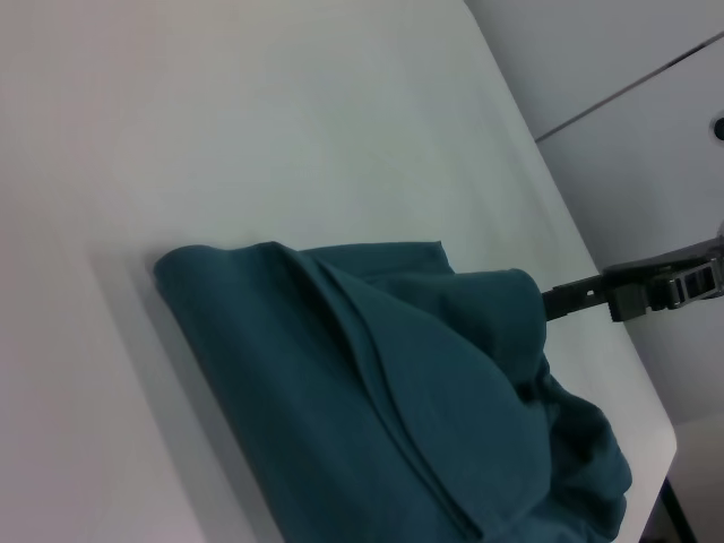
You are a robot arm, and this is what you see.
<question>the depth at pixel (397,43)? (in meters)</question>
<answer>Close to 0.63 meters.</answer>
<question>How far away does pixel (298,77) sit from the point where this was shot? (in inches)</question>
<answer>About 18 inches from the camera.</answer>
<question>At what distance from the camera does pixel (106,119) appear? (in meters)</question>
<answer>Roughly 0.32 meters from the viewpoint.</answer>
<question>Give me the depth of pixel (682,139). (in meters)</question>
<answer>Estimated at 0.79 meters.</answer>
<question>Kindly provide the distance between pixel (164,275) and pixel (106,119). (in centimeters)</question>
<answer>About 8 centimeters apart.</answer>
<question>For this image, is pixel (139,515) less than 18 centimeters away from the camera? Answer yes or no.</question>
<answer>No.</answer>
